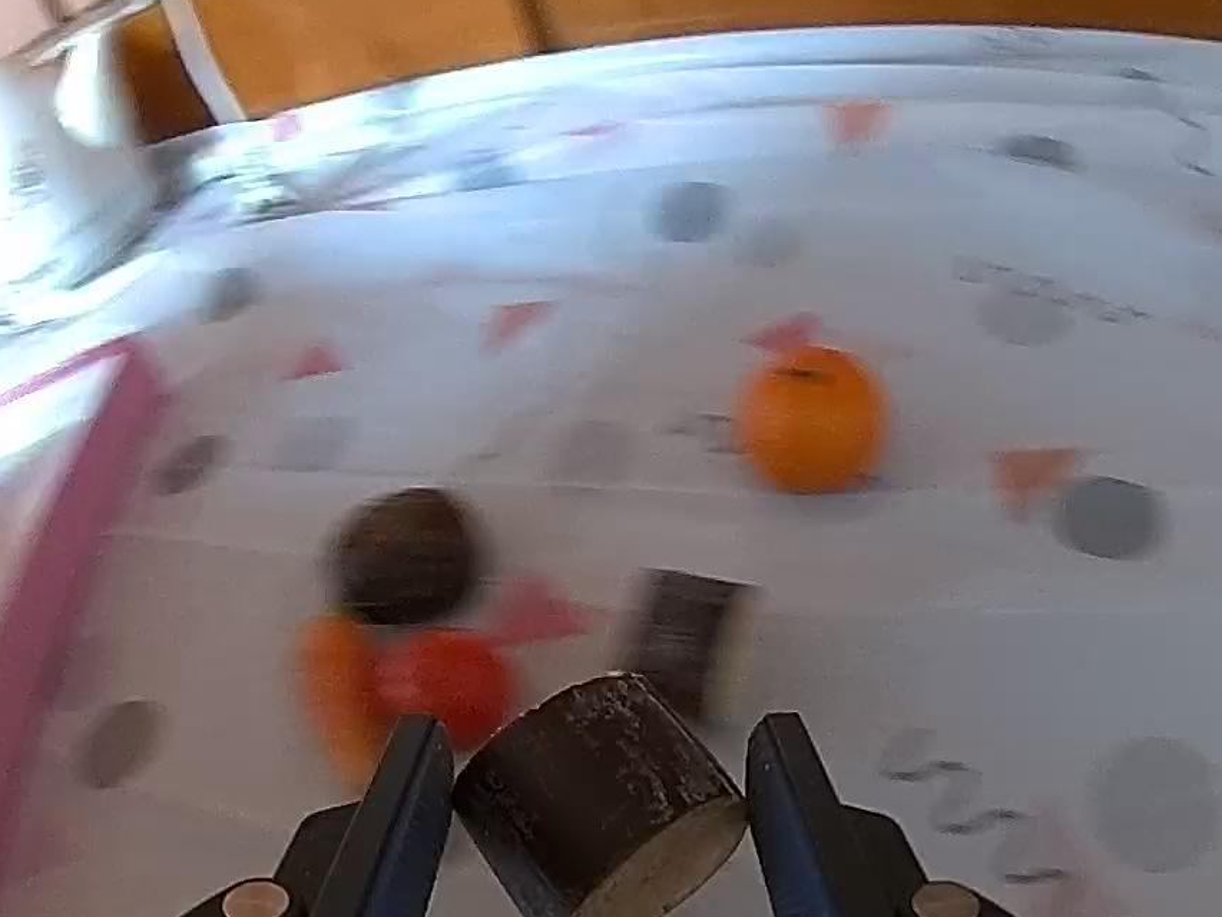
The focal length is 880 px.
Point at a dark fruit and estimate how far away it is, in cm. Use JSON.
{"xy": [404, 558], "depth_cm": 21.9}
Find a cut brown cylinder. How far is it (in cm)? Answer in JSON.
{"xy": [596, 803], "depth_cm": 10.3}
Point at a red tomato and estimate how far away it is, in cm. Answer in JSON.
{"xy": [429, 674], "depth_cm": 19.0}
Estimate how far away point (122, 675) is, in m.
0.24
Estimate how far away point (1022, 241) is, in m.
0.27
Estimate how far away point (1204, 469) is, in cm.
19.5
